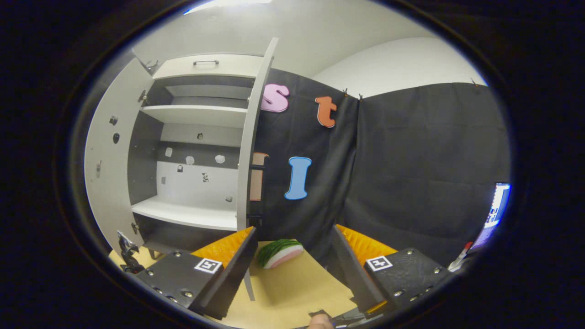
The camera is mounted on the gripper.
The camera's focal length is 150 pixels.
Give me the depth of pixel column 221, row 145. Reply in plain English. I'd estimate 0.675 m.
Between pixel column 219, row 155 and pixel column 313, row 204, what's closest to the camera? Reply in plain English. Pixel column 219, row 155 is closer to the camera.
Checking: how far is pixel column 216, row 141 from pixel column 221, row 145? Reply in plain English. About 0.034 m, straight-line.
Who's farther from the camera here, pixel column 314, row 264 or pixel column 202, row 261? Reply in plain English. The more distant is pixel column 314, row 264.
Tell me how far it is between pixel column 313, row 204 and pixel column 219, row 155. Reply in plain English. Best guess: 0.726 m.
closest to cam between pixel column 279, row 132 and pixel column 216, row 141? Reply in plain English. Looks like pixel column 216, row 141.
